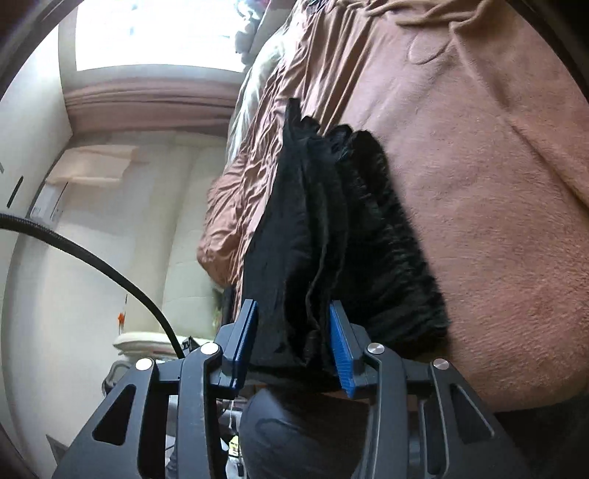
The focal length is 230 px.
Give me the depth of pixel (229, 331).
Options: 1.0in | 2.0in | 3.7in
3.7in
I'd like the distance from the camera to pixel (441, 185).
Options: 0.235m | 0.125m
0.125m
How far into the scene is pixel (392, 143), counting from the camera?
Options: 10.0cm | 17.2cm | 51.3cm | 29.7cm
17.2cm
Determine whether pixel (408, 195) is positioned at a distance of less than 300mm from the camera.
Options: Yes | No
Yes
